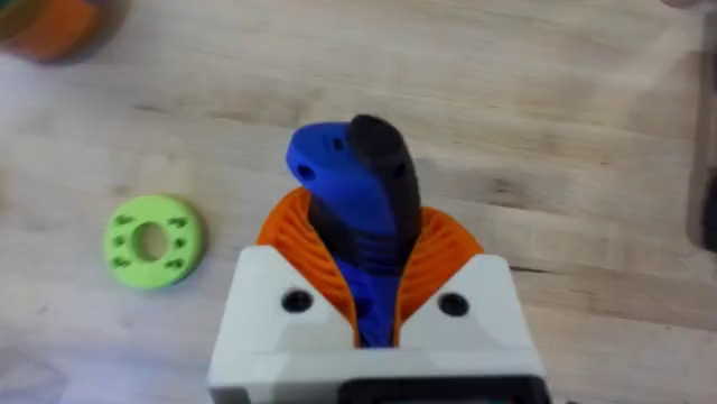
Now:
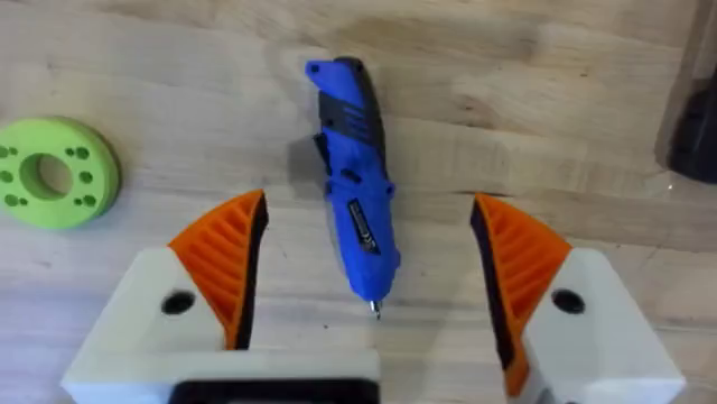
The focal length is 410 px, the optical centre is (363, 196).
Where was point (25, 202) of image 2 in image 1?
[128, 263]
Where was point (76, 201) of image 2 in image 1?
[168, 264]
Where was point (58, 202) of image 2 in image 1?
[153, 264]
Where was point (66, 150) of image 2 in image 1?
[169, 220]
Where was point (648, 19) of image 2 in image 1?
[654, 118]
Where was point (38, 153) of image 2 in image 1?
[149, 221]
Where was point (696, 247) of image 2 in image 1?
out of view
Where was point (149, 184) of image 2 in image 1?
[227, 252]
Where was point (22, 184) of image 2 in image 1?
[131, 247]
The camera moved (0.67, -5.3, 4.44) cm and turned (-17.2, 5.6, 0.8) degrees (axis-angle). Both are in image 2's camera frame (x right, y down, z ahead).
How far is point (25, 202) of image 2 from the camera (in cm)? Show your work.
In image 1: (128, 263)
Lens distortion: small
Without the rotation = (128, 263) rotated by (17.2, -5.6, -0.8) degrees = (73, 143)
Parallax in y = 143 − 202 = -59 px
Pixels from centre = 143 − 196 = -53 px
Depth = (focal length × move down − pixels from centre × move ahead) ÷ parallax = (410 × (-5.3) − (-53) × 4.44) ÷ (-59) = (-2173 − (-235.32)) ÷ (-59) = -1937.68 ÷ (-59) = 32.8 cm
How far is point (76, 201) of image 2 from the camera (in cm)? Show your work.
In image 1: (168, 264)
Lens distortion: small
Without the rotation = (168, 264) rotated by (17.2, -5.6, -0.8) degrees = (118, 143)
Parallax in y = 143 − 201 = -58 px
Pixels from centre = 143 − 196 = -53 px
Depth = (focal length × move down − pixels from centre × move ahead) ÷ parallax = (410 × (-5.3) − (-53) × 4.44) ÷ (-58) = (-2173 − (-235.32)) ÷ (-58) = -1937.68 ÷ (-58) = 33.4 cm
